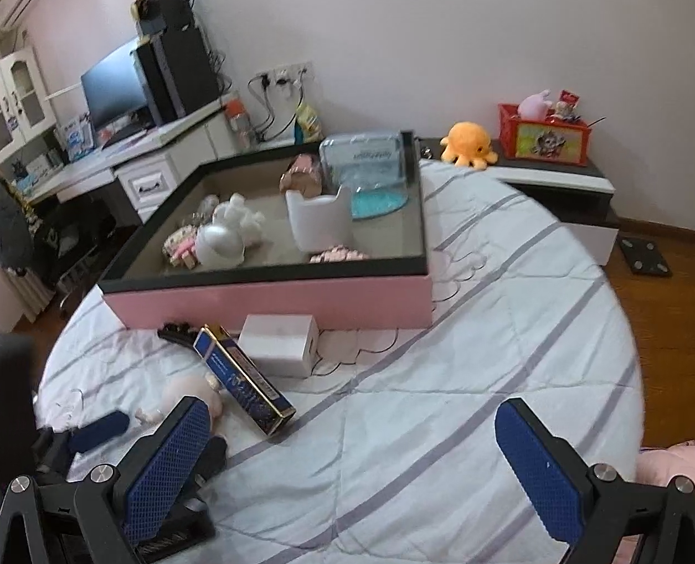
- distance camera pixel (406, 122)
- 1.282 metres
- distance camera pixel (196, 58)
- 1.068 metres
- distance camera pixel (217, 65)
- 1.225 metres
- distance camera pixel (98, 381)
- 0.235 metres
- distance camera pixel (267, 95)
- 1.297 metres
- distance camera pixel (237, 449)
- 0.181 metres
